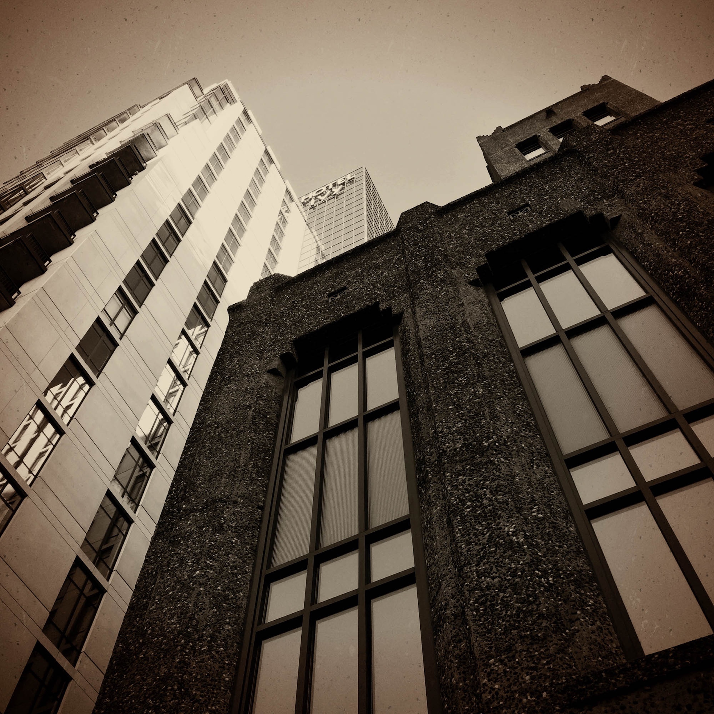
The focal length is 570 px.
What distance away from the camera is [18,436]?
15.7 metres

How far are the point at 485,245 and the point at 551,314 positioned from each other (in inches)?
82.7

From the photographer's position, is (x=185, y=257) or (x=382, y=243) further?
(x=185, y=257)

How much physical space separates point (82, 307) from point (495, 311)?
1588 cm

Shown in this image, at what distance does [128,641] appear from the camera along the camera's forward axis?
601cm

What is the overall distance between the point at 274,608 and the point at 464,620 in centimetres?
250

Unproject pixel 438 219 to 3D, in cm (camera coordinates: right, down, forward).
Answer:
(156, -264, 1088)

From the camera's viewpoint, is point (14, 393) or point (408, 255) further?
point (14, 393)

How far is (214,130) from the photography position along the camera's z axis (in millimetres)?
41844

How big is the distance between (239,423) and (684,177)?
749cm

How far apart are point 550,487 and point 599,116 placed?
16754 mm

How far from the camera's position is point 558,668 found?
391 cm

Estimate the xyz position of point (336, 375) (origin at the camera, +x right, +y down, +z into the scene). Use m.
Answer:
(-0.34, 0.30, 9.28)

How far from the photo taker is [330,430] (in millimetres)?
8070

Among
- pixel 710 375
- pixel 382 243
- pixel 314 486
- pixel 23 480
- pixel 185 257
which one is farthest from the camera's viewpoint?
pixel 185 257

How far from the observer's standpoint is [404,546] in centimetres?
596

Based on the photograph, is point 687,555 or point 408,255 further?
point 408,255

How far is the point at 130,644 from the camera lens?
5.96 metres

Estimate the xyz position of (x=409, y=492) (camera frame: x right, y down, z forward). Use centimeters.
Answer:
(59, 153, 644)

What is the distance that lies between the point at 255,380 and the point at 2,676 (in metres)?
10.4

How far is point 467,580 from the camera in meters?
4.78

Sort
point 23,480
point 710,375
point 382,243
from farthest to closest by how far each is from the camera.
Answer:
point 23,480
point 382,243
point 710,375

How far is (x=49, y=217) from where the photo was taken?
20.5 meters
